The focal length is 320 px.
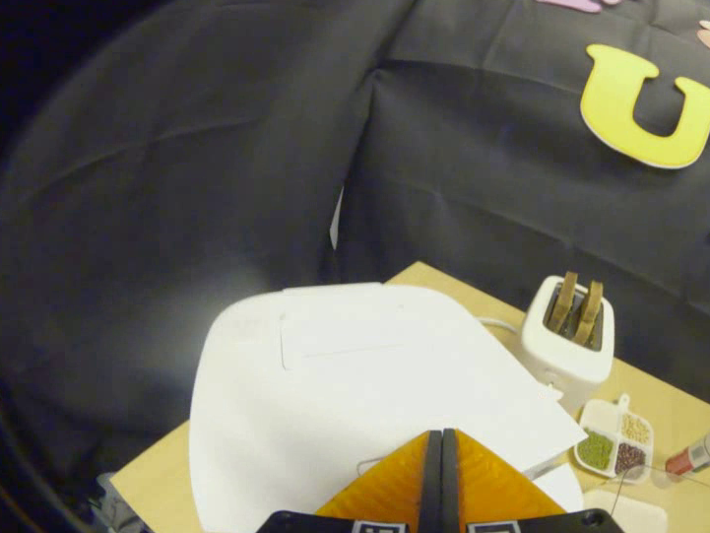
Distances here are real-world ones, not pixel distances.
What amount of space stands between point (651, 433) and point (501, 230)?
61.9cm

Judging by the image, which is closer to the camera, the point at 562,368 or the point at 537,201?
the point at 562,368

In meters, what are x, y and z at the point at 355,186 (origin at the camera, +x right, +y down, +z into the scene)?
(-0.010, -0.274, 0.930)

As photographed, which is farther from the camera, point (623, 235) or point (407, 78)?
point (407, 78)

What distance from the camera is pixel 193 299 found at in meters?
0.745

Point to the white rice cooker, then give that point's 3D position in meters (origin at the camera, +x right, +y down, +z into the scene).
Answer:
[364, 385], at (0.003, 0.083, 0.182)

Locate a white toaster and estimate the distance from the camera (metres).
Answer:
(566, 348), 0.308 metres

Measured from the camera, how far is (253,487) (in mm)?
118

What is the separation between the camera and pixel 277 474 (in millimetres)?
126

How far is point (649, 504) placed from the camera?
0.158 meters

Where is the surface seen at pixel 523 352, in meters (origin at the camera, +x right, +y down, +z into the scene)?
(0.204, 0.119, 0.330)

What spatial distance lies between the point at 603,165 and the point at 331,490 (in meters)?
0.748

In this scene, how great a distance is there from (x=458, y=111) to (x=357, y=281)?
687 mm

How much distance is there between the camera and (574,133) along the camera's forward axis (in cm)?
49.8

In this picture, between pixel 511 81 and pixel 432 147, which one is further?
pixel 432 147

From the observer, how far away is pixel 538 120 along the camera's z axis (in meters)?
0.540

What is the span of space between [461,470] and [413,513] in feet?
0.122

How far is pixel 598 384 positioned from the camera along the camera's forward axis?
27.4 cm

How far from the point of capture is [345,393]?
177mm
